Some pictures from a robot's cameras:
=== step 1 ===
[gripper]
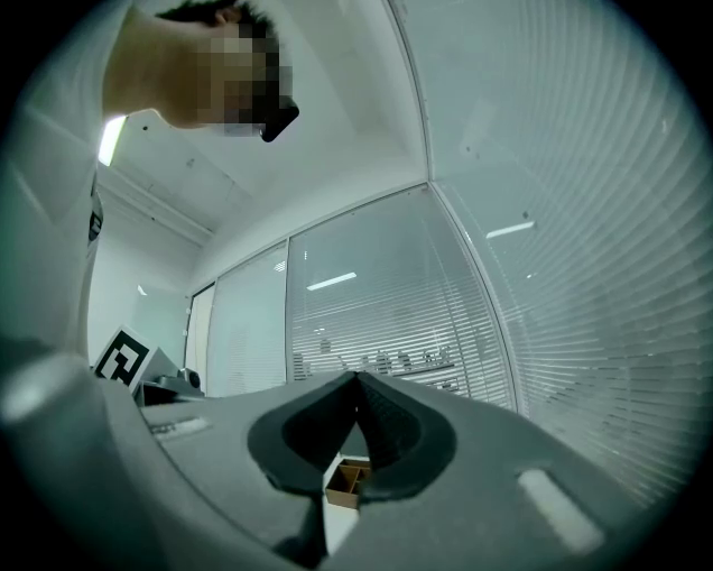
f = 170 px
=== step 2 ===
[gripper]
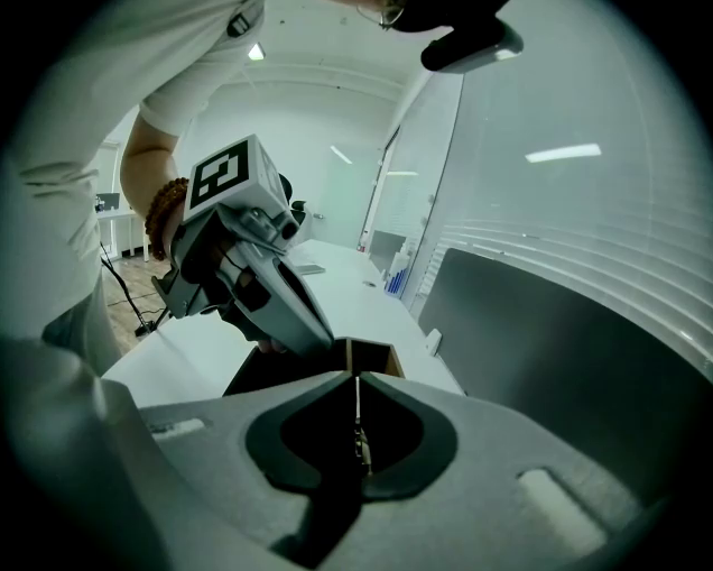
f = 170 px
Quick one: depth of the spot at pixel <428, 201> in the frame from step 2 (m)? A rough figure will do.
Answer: 0.6 m
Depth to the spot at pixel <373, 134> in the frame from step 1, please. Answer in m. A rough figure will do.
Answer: 1.6 m
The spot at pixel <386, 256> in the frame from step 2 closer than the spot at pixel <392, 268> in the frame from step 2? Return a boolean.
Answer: false
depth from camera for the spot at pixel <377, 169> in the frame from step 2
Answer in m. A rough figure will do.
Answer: 2.3 m
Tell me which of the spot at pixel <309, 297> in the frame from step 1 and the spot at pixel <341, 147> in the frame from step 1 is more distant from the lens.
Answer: the spot at pixel <341, 147> in the frame from step 1
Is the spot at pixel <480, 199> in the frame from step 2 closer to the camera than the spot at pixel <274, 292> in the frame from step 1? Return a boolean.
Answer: true
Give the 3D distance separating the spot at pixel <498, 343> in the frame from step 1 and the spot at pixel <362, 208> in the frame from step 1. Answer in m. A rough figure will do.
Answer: 1.2 m
